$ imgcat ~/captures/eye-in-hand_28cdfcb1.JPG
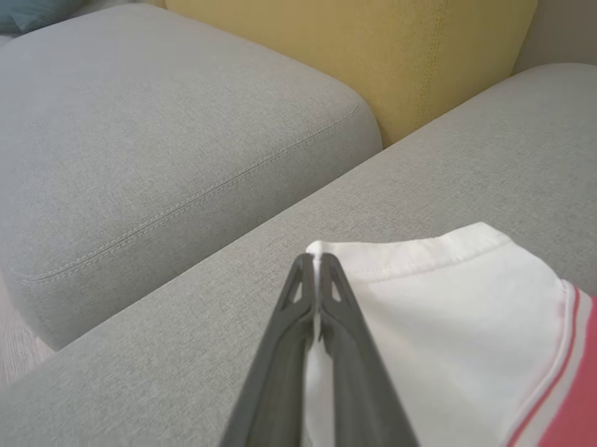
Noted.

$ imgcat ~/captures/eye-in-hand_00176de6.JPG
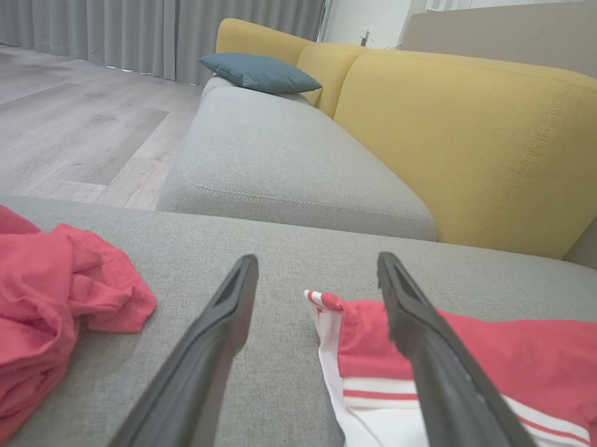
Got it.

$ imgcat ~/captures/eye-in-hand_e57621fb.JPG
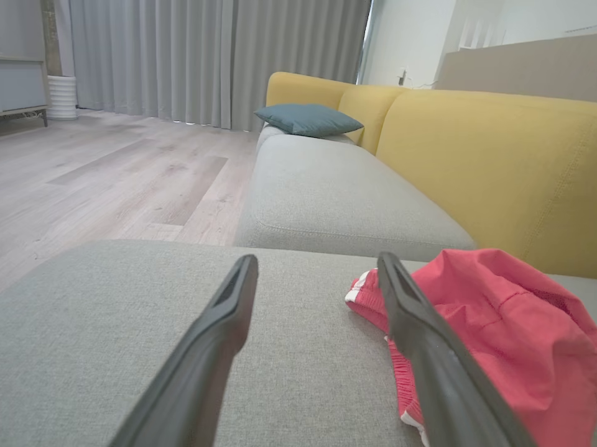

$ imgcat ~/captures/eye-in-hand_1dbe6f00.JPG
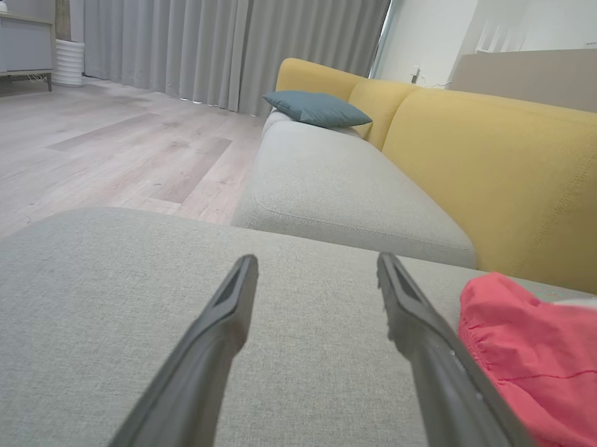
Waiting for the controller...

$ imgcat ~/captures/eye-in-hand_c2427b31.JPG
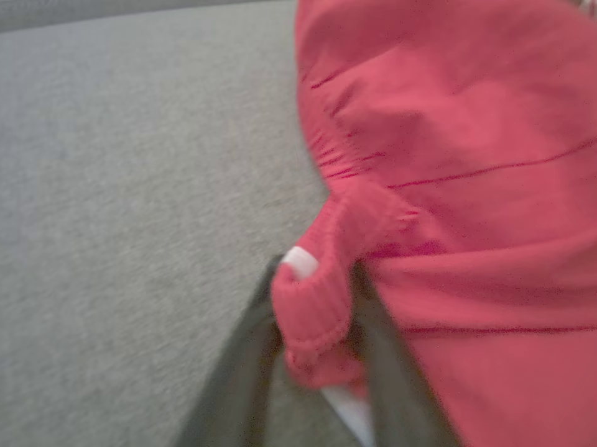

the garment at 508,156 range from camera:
85 mm.
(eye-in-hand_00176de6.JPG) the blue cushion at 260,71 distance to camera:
1498 mm.
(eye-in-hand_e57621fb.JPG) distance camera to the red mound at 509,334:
195 mm.
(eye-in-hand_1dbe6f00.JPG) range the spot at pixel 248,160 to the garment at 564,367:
1920 mm.
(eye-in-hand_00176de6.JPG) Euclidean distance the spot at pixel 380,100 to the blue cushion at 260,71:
693 mm.
